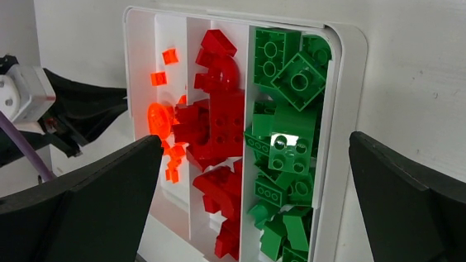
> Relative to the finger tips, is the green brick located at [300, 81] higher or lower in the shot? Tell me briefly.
The green brick located at [300, 81] is higher in the shot.
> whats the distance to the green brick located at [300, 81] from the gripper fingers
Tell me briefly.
The distance separating the green brick located at [300, 81] from the fingertips is 10.8 cm.
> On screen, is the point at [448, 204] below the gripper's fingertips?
Yes.
